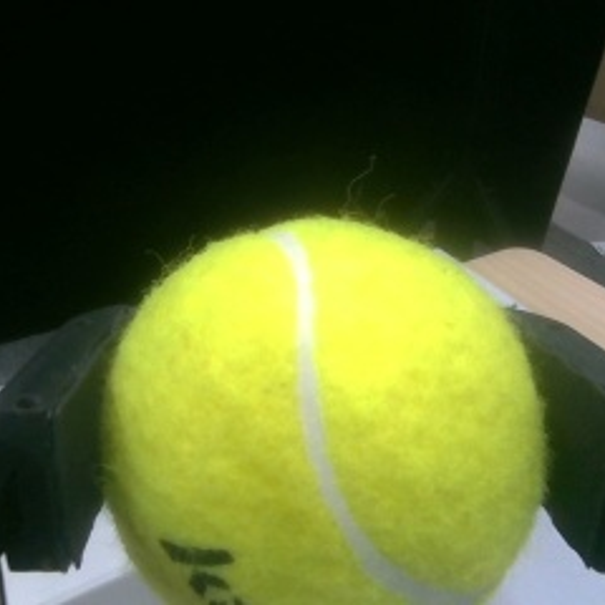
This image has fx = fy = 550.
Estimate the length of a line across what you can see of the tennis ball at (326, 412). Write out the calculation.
True size ≈ 6.2 cm
Edge pixels: (104, 412), (540, 412)
Size in pixels = 540 - 104 = 436 px
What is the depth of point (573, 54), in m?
1.08
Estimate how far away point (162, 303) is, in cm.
7.7
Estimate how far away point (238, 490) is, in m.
0.07
